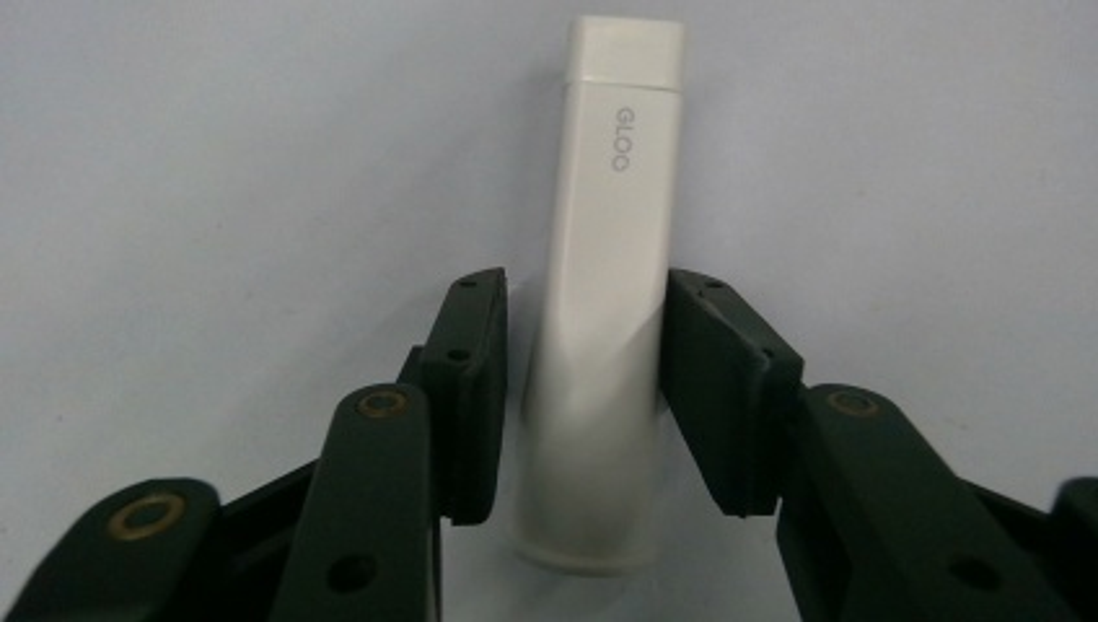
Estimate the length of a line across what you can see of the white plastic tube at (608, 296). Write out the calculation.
Physical span: about 1.8 cm
Endpoints: (548, 293), (662, 299)
Span in pixels = sqrt((662 - 548)^2 + (299 - 293)^2) = 114 px
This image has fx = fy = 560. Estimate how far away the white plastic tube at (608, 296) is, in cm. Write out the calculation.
Distance = focal length * physical span / span in pixels = 560 * 1.8 / 114 = 8.8 cm
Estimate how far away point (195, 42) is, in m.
0.114
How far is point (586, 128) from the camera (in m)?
0.090
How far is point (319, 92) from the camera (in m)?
0.112
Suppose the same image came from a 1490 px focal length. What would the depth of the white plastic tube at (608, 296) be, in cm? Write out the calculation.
Distance = focal length * physical span / span in pixels = 1490 * 1.8 / 114 = 23.5 cm
